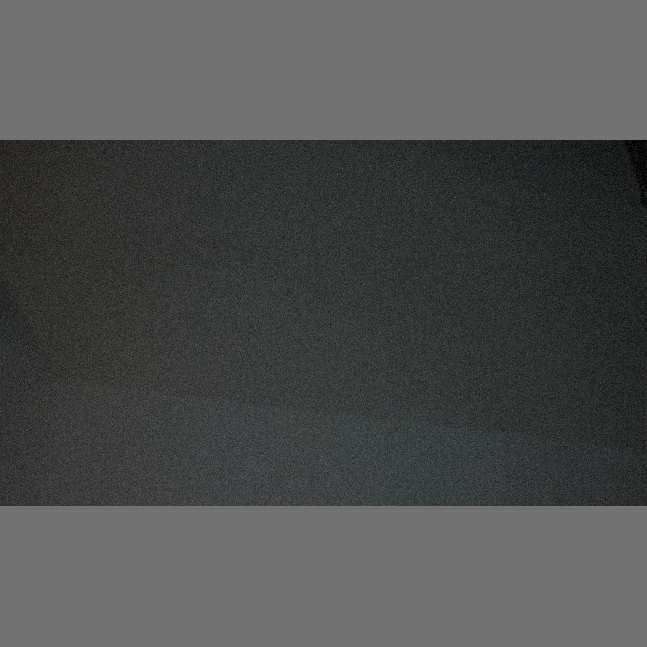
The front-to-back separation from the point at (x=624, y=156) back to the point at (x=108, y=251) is 5.3 in.
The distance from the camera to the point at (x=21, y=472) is 25.0 in.
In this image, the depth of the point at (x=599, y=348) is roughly 20.7 in.
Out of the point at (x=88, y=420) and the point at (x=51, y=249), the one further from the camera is the point at (x=88, y=420).
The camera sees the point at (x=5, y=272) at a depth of 22.0 in.
